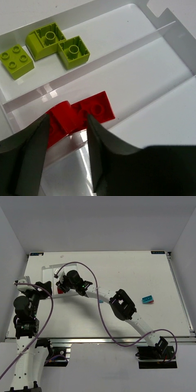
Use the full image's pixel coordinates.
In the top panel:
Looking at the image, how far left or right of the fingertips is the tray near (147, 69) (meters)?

0.115 m to the right.

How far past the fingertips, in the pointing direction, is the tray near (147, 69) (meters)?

0.104 m.

